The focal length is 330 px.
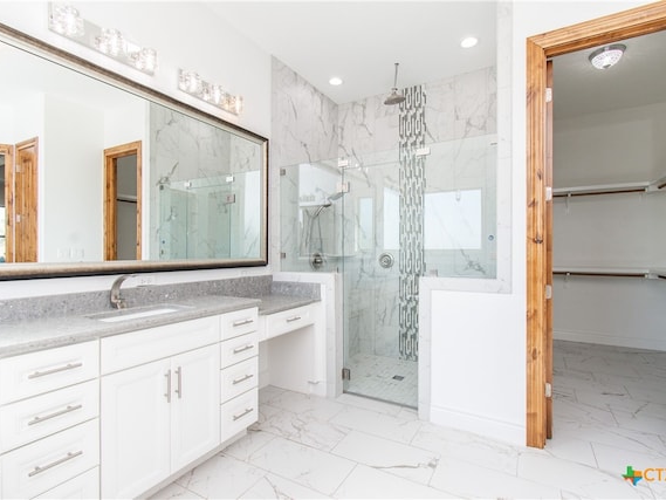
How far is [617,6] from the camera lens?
68.2 inches

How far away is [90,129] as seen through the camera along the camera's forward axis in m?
1.91

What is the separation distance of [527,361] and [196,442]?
1.93 meters

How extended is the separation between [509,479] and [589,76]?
11.9ft

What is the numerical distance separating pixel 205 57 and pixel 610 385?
14.0 ft

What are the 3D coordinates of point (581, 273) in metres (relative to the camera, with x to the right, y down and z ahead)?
(3.03, 0.28, 3.91)

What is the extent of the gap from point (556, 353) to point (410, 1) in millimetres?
3865

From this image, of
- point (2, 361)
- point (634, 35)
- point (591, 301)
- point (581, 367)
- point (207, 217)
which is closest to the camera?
point (2, 361)

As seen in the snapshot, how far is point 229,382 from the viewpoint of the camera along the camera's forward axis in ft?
6.44

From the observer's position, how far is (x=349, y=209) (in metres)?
3.11

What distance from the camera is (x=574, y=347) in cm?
394

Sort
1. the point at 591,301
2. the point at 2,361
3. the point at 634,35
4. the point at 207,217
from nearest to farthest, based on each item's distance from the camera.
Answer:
the point at 2,361
the point at 634,35
the point at 207,217
the point at 591,301

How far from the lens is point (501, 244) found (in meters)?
2.05

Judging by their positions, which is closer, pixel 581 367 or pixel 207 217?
pixel 207 217

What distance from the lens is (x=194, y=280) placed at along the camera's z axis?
2421 mm

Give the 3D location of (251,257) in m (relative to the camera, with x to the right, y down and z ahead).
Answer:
(-0.69, 0.06, 2.87)

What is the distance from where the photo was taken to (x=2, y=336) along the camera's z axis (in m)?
1.30

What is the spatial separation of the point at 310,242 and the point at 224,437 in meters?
1.72

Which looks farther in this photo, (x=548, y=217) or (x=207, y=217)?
(x=207, y=217)

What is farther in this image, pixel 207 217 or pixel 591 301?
pixel 591 301

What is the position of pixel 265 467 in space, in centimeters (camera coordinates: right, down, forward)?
(-37, 121, 186)

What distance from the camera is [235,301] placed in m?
2.12

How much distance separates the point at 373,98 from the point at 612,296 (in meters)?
3.81
